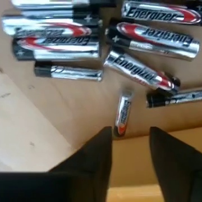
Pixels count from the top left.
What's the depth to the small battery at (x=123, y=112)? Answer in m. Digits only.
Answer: 0.138
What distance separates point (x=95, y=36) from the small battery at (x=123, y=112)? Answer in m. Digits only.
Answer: 0.063
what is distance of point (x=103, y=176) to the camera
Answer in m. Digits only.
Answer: 0.070
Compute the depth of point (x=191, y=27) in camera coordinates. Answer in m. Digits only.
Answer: 0.097
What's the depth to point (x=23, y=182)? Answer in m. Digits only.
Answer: 0.036
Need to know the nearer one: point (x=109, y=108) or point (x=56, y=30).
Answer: point (x=56, y=30)
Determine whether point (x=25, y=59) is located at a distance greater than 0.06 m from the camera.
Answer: yep
